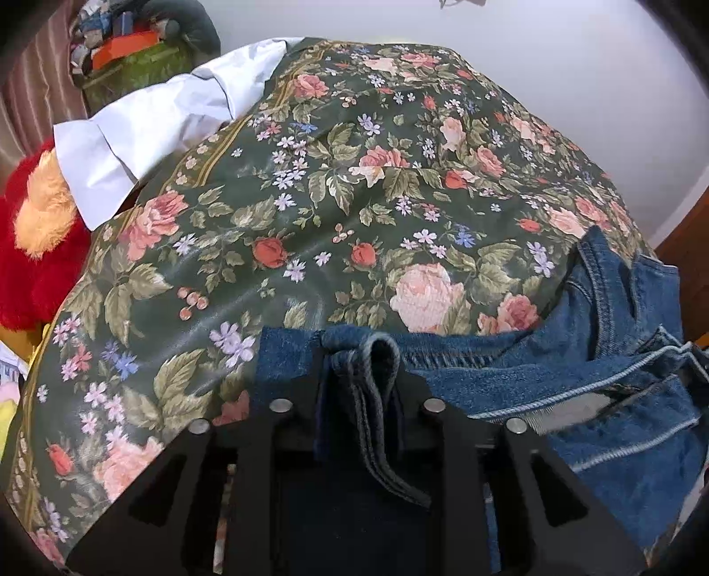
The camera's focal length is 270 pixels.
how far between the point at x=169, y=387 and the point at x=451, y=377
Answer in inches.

Close to 5.8 inches.

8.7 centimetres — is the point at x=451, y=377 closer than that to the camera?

nope

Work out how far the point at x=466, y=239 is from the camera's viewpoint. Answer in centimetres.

The depth is 17.8 centimetres.

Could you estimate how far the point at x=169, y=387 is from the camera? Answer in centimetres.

Somewhere near 11.4 centimetres.

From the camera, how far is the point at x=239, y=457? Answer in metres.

The camera is 0.054 metres from the point at x=239, y=457.

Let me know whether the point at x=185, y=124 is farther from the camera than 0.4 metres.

nope

